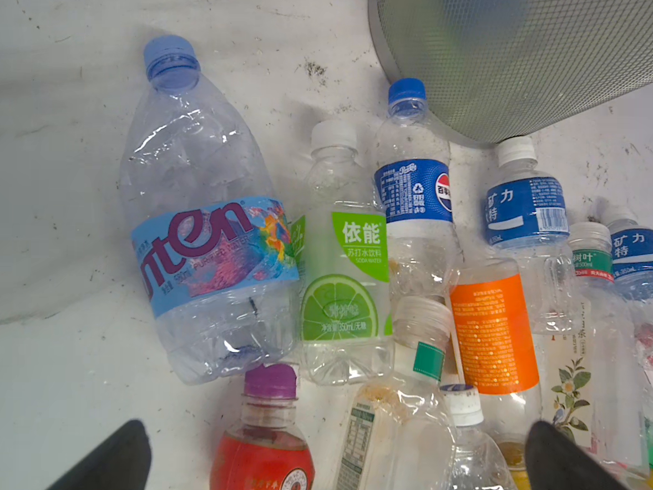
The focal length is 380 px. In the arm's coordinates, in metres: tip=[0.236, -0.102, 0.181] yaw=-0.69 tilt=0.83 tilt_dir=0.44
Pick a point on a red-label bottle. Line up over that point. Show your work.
Red-label bottle: pixel (262, 473)
Going straight down, the gripper lands at: (225, 383)
Gap right in the image ~ 0.012 m
Gap up in the image ~ -0.037 m
Image right, in the arm's axes = (cos(yaw), sin(yaw)) = (cos(-0.69), sin(-0.69)) = (0.771, -0.637)
Image up, in the arm's axes = (-sin(yaw), cos(yaw)) = (0.637, 0.771)
Move = gap right * image right + gap up * image up = 0.012 * (0.771, -0.637) + (-0.037) * (0.637, 0.771) = (-0.014, -0.036) m
Target = tip + move = (0.236, -0.102) + (-0.014, -0.036) = (0.222, -0.138) m
Length of the move = sqrt((-0.014)**2 + (-0.036)**2) = 0.039 m
Lined up already (within 0.02 m)? 0.039 >= 0.02, so no
